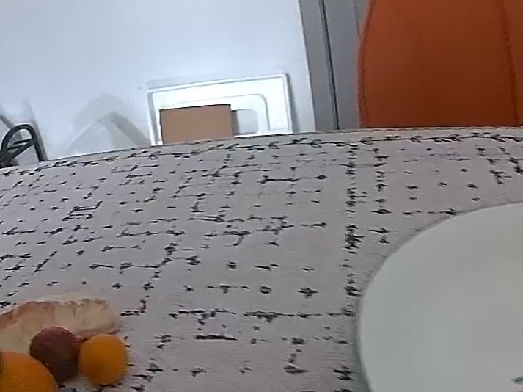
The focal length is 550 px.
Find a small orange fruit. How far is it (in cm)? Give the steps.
Position in the image: (103, 355)
Edge pixels: (103, 334), (103, 385)
Size in pixels = 385 − 334 = 51 px
True size ≈ 2.4 cm
Distance from the camera = focal length × true size ÷ size in pixels = 550 × 2.4 ÷ 51 = 25.9 cm
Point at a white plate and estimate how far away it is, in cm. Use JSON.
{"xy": [465, 318], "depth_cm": 21.9}
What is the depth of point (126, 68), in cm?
175.2
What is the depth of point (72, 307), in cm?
28.9
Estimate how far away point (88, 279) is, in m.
0.33
